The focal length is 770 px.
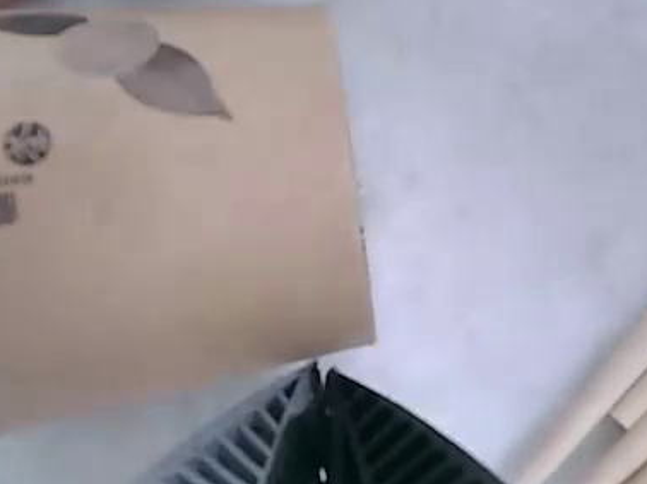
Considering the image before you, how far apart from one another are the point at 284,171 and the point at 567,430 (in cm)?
7.3

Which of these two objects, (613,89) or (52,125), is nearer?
(52,125)

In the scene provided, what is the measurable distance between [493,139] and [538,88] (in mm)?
13

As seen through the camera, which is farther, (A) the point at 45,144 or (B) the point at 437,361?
(B) the point at 437,361

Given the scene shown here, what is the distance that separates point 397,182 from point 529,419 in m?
0.054

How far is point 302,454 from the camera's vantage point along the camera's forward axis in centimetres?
11.8

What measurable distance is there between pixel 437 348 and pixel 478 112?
4.8 cm

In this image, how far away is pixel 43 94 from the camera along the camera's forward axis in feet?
0.366

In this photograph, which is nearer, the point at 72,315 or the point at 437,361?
the point at 72,315

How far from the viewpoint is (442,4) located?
15.8 cm

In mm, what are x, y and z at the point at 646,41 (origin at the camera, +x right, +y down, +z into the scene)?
(62, -38, 146)

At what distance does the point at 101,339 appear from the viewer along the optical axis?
0.376 feet

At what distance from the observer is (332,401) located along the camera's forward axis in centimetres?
12.7

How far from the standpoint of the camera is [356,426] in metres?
0.118

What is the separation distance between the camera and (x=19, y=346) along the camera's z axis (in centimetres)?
11.2

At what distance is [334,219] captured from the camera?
11.9 cm

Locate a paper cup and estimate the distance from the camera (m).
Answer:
(77,211), 0.110 m

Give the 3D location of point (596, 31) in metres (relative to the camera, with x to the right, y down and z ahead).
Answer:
(0.053, -0.041, 0.149)
